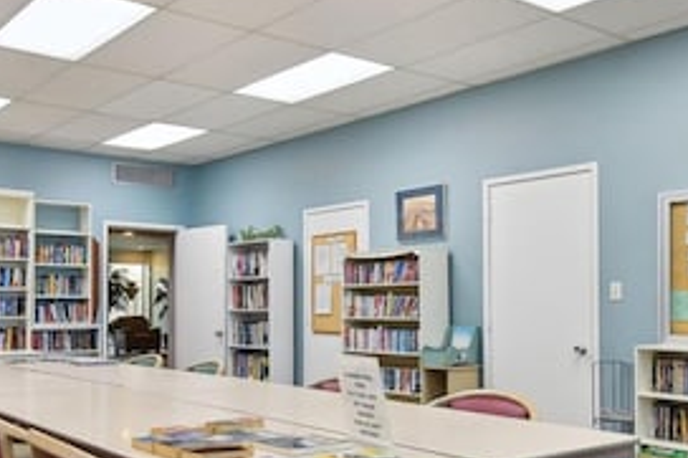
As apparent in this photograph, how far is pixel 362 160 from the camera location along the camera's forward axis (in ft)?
24.0

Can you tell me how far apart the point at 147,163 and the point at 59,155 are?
1.05m

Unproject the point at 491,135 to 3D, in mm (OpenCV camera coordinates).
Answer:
(1123, -716, 6216)

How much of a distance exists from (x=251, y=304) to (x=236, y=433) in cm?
563

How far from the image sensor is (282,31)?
4.94 metres

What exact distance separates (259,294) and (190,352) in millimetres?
1263

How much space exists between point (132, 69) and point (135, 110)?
1.18 metres

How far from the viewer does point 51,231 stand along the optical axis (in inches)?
323

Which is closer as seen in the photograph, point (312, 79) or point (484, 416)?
point (484, 416)

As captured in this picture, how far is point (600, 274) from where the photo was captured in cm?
548

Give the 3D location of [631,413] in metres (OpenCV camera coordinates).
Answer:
(1.85, 1.20, 5.23)

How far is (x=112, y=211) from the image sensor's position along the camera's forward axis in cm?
884

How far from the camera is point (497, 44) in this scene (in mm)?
5297

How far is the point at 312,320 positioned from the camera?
7.77 meters

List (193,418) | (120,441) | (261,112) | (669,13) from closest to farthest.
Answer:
(120,441)
(193,418)
(669,13)
(261,112)

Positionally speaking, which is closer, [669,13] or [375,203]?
[669,13]

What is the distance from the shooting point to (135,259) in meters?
14.4

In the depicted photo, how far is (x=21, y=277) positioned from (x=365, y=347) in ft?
12.2

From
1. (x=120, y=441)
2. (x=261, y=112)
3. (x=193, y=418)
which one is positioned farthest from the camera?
(x=261, y=112)

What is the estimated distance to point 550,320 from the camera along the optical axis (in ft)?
18.8

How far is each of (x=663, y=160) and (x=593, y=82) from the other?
0.77 meters

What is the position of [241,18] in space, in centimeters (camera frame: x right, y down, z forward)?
(-62, -124, 470)
